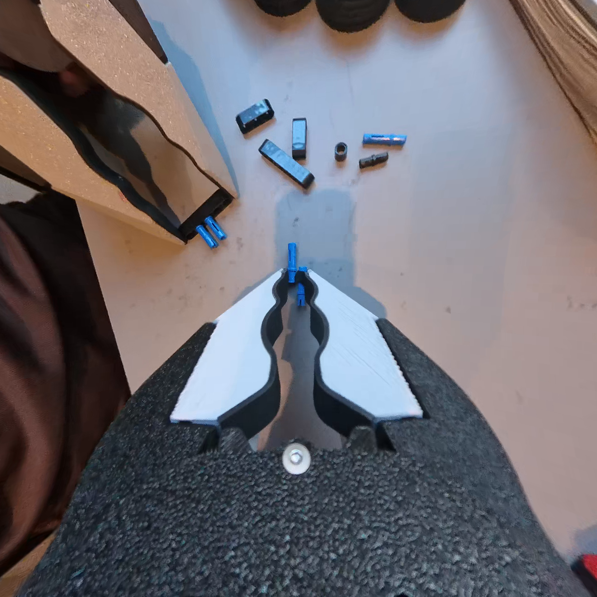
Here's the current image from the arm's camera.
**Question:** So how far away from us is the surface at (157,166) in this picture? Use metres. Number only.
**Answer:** 0.169

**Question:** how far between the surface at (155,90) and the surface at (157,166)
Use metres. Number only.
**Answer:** 0.065

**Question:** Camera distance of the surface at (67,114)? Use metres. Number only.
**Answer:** 0.179

